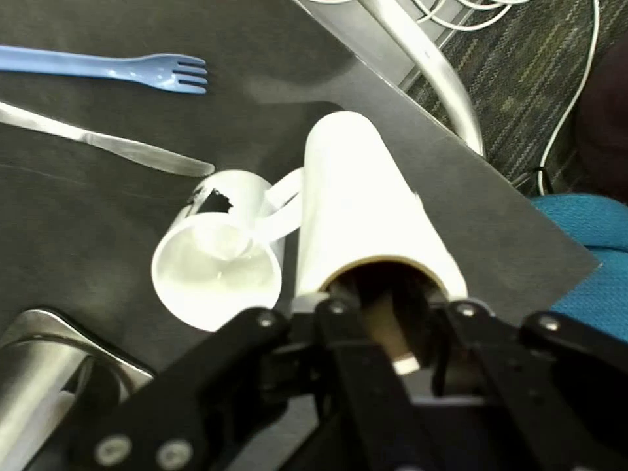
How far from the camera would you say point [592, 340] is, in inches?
about 4.6 inches
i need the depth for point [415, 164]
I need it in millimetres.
about 391 millimetres
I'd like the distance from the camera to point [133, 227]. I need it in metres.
about 0.415 metres
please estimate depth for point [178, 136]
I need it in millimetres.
about 381 millimetres
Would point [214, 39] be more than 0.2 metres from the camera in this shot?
yes
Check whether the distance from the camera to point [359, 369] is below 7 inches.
yes
